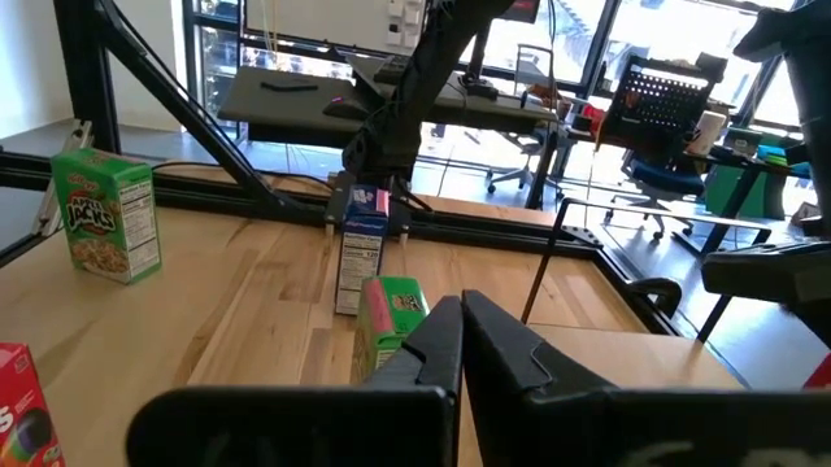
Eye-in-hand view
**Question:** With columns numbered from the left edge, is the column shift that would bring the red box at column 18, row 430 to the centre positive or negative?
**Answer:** positive

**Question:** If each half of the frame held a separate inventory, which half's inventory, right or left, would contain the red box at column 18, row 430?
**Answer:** left

